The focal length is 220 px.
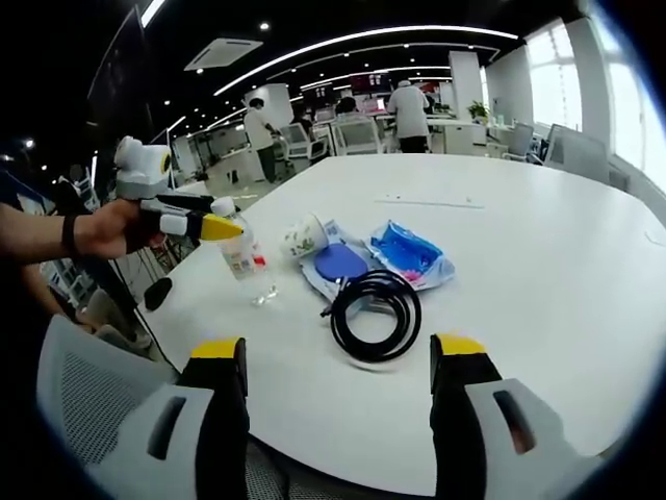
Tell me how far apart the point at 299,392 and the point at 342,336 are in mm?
85

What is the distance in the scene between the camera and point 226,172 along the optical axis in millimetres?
4733

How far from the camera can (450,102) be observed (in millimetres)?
4135

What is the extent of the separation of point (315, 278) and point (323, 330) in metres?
0.098

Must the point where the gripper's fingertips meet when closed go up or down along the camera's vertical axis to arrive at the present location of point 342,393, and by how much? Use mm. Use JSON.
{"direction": "down", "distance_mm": 103}

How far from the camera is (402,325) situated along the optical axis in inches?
9.77

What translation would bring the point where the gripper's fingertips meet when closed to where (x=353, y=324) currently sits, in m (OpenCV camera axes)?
(0.011, 0.048, 0.151)

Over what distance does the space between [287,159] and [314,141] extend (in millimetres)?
521

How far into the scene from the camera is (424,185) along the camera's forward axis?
630mm

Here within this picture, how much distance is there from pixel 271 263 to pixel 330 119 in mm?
3570

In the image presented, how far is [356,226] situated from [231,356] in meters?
0.432

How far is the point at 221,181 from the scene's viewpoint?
471.7 centimetres

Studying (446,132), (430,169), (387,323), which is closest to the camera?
(387,323)

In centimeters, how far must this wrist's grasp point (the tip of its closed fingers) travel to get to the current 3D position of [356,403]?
12.5

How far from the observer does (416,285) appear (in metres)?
0.284

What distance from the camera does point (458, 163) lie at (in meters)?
0.797

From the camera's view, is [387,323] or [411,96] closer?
[387,323]

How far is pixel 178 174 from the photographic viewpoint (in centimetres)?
443.7

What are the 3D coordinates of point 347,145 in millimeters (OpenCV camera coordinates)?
(122, -1180, 2387)

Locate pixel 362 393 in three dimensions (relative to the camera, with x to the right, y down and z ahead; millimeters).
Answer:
(28, 157, 196)

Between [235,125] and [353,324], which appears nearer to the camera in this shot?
[353,324]

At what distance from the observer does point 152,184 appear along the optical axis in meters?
0.177

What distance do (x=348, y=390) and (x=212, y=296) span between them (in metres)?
0.311

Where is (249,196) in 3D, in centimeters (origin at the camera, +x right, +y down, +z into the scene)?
(-151.7, -86.8, 355.3)

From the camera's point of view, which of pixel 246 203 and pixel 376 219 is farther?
pixel 246 203

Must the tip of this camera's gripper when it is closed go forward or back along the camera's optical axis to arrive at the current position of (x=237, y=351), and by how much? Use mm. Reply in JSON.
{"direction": "back", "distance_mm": 44}

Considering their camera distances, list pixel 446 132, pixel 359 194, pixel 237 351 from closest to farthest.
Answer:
pixel 237 351 < pixel 359 194 < pixel 446 132
